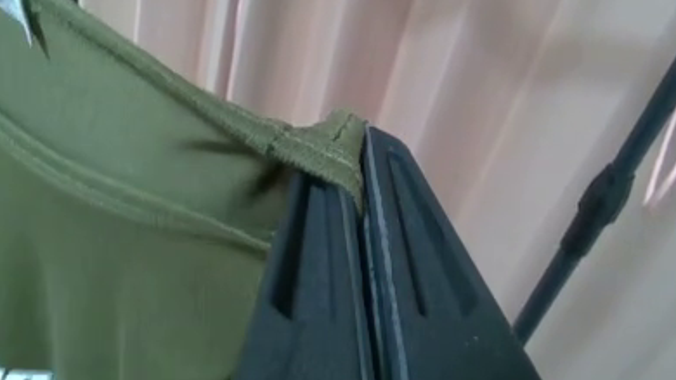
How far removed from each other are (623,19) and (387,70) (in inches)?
12.66

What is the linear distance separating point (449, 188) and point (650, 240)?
0.30m

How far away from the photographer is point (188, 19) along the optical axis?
93.2cm

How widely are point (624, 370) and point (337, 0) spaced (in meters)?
0.79

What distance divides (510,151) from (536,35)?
0.18 meters

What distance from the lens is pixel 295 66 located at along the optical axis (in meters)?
0.91

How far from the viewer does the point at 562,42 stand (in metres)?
0.75

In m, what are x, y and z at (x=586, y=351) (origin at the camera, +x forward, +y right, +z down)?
(1.003, 0.430, 0.280)

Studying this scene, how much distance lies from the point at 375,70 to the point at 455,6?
0.499 ft

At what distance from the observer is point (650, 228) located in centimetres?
84.7

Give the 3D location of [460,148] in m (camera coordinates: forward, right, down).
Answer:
(0.882, 0.188, -0.065)

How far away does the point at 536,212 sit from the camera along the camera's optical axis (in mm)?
897

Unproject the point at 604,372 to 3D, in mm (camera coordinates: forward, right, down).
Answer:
(1013, 464, 319)

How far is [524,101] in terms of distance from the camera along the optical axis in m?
0.81

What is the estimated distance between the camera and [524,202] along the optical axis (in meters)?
0.90

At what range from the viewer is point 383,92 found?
34.81 inches

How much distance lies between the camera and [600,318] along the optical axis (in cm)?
95.8

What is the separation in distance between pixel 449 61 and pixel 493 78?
66 millimetres
